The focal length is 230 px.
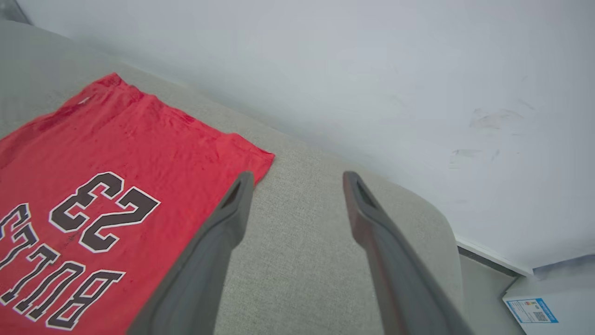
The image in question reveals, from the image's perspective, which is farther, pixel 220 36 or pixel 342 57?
pixel 220 36

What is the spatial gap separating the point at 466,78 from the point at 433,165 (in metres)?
0.224

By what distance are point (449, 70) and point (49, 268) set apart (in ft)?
2.063

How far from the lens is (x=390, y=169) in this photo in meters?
0.611

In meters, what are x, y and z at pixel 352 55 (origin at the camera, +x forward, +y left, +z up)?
(0.438, -0.109, 0.214)

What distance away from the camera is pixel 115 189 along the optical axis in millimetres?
287

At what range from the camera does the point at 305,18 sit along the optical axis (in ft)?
1.375

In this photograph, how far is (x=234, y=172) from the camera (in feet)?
1.133

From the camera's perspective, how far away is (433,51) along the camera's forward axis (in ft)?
1.268

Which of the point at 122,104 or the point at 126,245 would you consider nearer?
the point at 126,245

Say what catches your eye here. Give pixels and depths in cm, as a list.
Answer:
- pale wall [372,70]: 44.5 cm
- blue label [534,309]: 60.5 cm

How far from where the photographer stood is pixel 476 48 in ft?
1.185

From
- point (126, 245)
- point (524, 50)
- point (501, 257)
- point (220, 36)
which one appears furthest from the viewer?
point (501, 257)

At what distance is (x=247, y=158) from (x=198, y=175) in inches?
3.13

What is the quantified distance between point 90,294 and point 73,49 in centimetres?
49.8

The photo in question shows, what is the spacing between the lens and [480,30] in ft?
1.123

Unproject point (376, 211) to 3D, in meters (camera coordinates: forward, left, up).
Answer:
(0.084, -0.030, -0.017)

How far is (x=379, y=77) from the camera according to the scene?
450 millimetres
